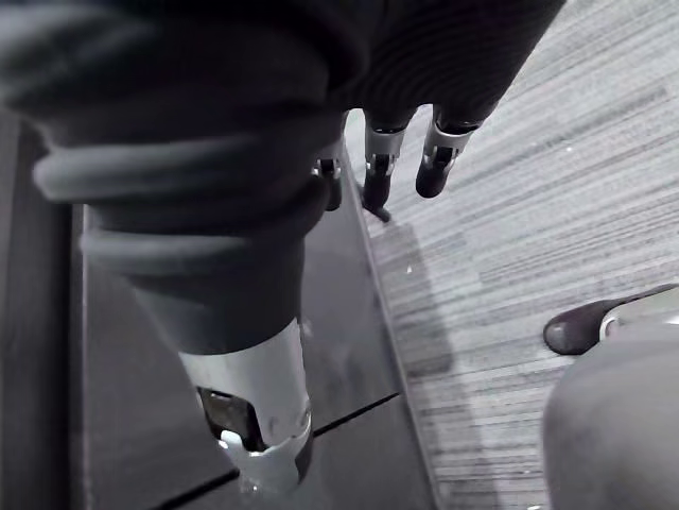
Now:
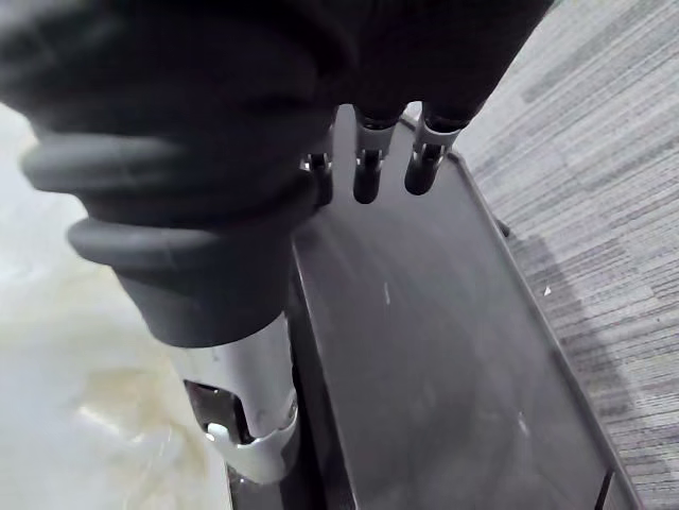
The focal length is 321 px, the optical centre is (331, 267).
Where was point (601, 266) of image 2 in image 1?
[448, 253]
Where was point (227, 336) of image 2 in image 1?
on the gripper
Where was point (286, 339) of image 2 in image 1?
on the gripper
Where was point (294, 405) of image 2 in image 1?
on the gripper
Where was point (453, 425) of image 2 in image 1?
hidden
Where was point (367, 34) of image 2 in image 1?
on the gripper
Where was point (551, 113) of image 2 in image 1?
hidden
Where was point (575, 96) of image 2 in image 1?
hidden
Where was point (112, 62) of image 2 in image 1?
on the gripper
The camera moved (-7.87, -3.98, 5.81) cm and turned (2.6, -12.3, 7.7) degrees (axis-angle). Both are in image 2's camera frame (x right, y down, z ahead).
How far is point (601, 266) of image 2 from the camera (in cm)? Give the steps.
In image 1: (448, 253)
Lens distortion: small
Corrected for the turn = (448, 253) rotated by (-2.6, 12.3, -7.7) degrees = (531, 245)
Disparity in x = 531 - 601 = -70 px
Pixels from centre = 531 - 331 = 200 px
Depth = (focal length * move right - pixels from centre * move ahead) / disparity = (321 * (-7.87) - 200 * 5.81) / (-70) = (-2526.27 - 1162) / (-70) = -3688.27 / (-70) = 52.7 cm
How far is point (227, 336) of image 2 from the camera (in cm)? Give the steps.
In image 1: it moves with the camera, so can't triangulate
Estimated depth: about 6.2 cm
